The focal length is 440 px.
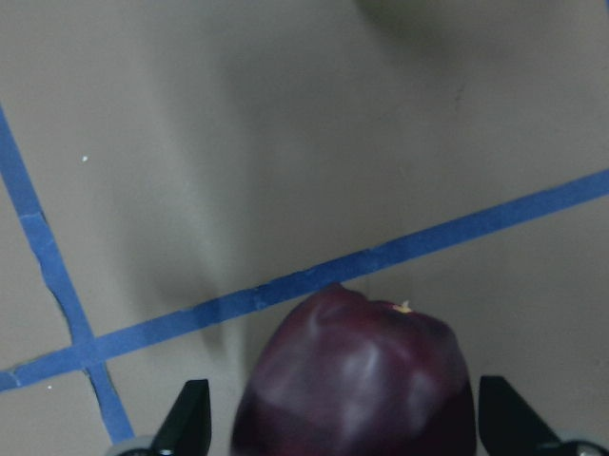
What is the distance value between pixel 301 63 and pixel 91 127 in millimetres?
82

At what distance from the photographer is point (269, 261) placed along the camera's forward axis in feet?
0.568

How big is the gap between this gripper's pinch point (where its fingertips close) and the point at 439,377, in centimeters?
3.5

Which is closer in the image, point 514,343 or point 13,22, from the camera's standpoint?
point 13,22

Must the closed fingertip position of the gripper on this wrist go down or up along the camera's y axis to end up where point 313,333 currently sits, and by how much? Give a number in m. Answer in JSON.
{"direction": "up", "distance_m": 0.021}

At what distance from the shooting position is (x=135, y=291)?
0.172 meters

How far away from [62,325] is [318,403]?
10.5 centimetres

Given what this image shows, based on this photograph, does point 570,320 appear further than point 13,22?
Yes

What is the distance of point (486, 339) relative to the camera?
0.180 m

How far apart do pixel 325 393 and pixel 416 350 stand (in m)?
0.034

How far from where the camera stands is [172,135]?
6.53 inches

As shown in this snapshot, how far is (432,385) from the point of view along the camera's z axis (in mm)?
149

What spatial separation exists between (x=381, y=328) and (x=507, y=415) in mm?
46

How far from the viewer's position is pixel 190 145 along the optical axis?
16.7 cm

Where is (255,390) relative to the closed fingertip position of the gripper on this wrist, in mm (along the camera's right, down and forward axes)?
(-31, 2, 1)

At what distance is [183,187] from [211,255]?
2.8cm

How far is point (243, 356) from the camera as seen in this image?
6.99 inches

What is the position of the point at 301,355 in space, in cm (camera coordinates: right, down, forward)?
(-0.2, 4.4, 15.5)

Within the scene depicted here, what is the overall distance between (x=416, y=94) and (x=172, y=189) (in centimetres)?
9.9

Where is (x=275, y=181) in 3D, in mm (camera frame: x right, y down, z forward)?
(-12, -18, 169)

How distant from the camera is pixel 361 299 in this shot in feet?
0.551

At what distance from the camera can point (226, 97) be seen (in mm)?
165

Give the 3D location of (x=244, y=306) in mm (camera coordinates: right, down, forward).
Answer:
(-25, 30, 175)

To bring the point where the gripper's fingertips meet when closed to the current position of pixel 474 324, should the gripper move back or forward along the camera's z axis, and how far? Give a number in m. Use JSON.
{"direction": "forward", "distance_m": 0.019}
